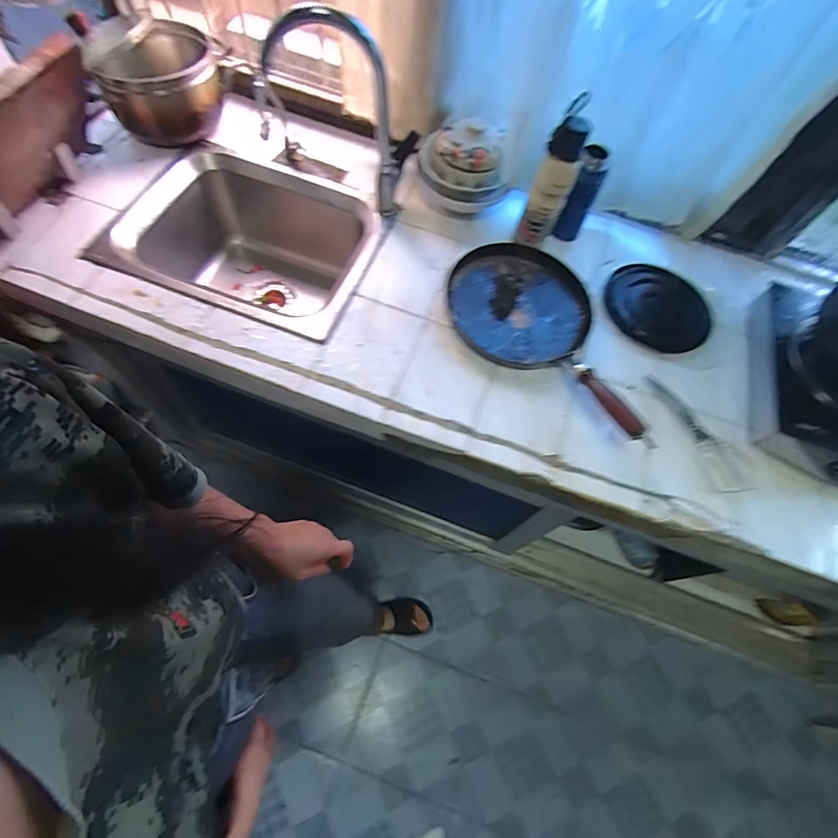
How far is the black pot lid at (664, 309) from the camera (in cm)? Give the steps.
Opposite edges: (605, 309), (709, 309)
Actual span ~ 21.2 cm
Apparent span = 709 - 605 = 104 px
Focal length ~ 440 px
Distance from the camera = focal length * actual span / apparent span = 440 * 21.2 / 104 = 89.7 cm
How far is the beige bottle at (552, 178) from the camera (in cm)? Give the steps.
Opposite edges: (590, 92), (528, 246)
Actual span ~ 30.8 cm
Apparent span = sqrt((590 - 528)**2 + (246 - 92)**2) = 166 px
Distance from the camera = focal length * actual span / apparent span = 440 * 30.8 / 166 = 81.6 cm
